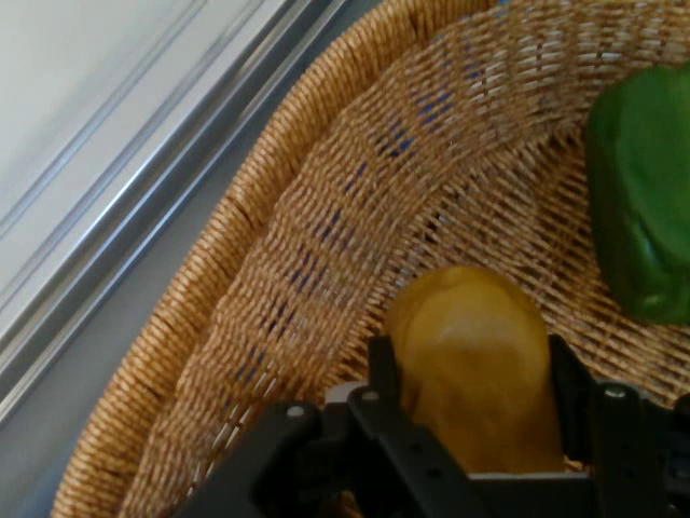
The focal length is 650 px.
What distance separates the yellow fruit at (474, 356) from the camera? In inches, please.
6
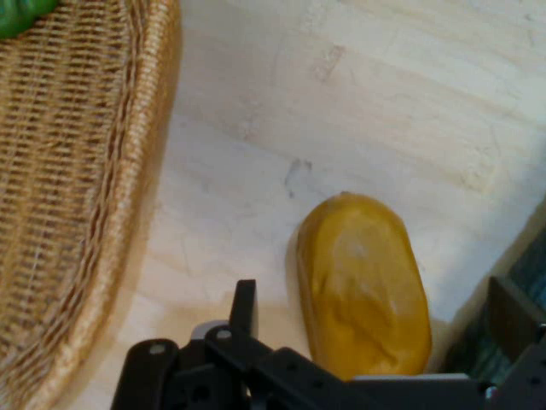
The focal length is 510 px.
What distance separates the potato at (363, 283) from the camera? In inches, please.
8
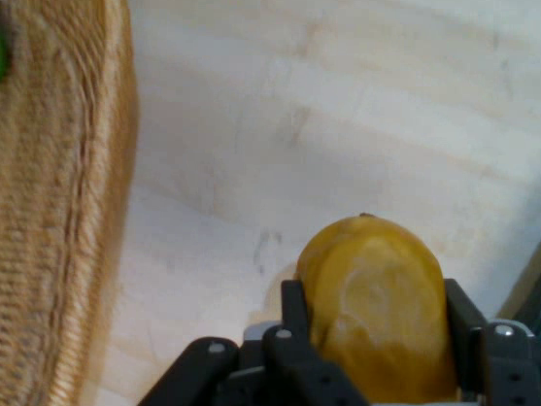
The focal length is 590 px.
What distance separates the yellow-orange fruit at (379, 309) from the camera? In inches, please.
6
